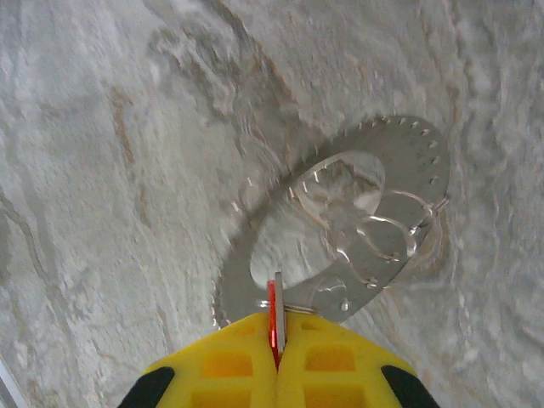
Assess if pixel (326, 359) is at a larger distance from the camera than pixel (353, 148).
(a) Yes
(b) No
b
the depth at pixel (41, 176)?
(a) 28 cm
(b) 15 cm
a
What depth does the camera see pixel (478, 382) at?
(a) 40 cm
(b) 19 cm
(c) 9 cm
b
